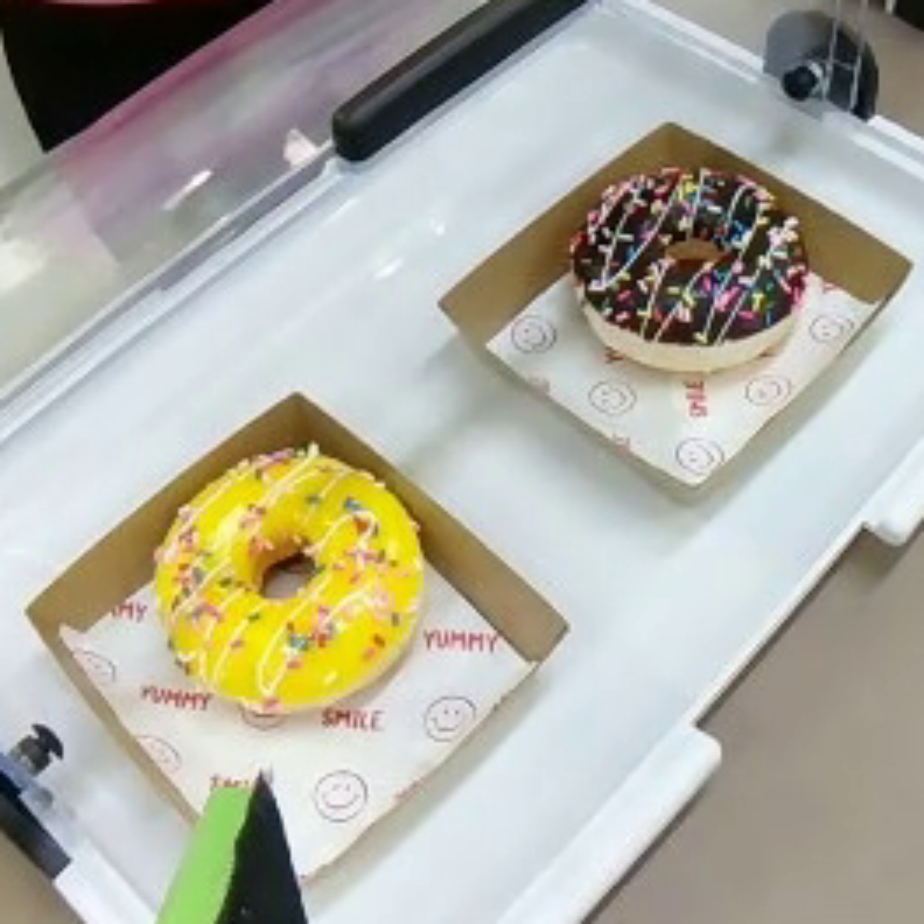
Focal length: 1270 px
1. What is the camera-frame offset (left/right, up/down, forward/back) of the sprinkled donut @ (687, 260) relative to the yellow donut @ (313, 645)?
Right 127 mm, up 134 mm, forward 85 mm.
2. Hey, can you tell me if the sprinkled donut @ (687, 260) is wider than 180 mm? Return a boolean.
False
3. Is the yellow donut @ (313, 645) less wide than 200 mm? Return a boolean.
True
